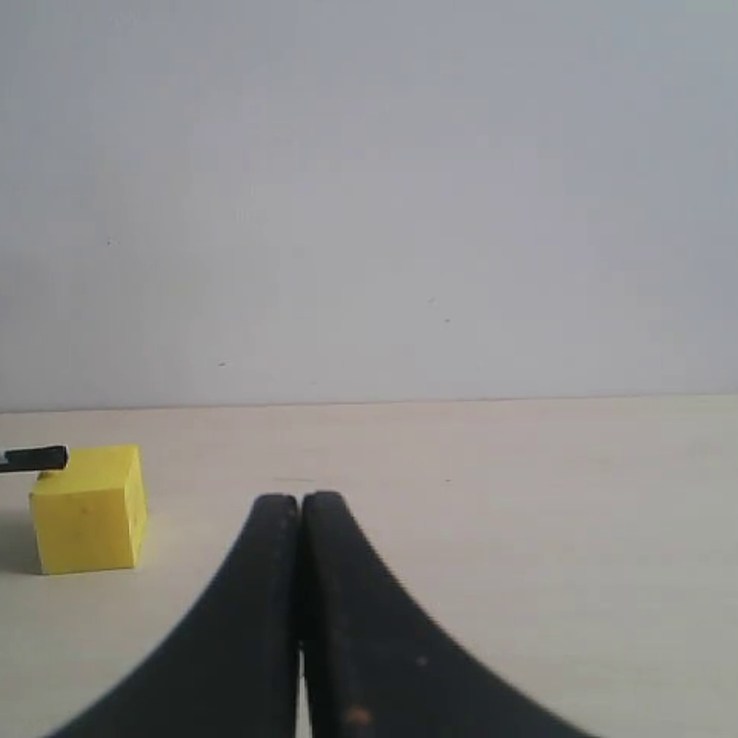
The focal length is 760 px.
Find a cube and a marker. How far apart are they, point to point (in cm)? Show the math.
Cube: pixel (88, 509), depth: about 45.0 cm
Marker: pixel (8, 458), depth: about 45.6 cm
Gap across the image: about 5.7 cm
Depth gap = 45.6 - 45.0 = 0.6 cm
Straight-line distance = sqrt(gap across the image^2 + depth gap^2) = sqrt(5.7^2 + 0.6^2) = 5.7 cm
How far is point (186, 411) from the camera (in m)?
0.699
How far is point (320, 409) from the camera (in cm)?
69.0
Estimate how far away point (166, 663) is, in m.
0.073
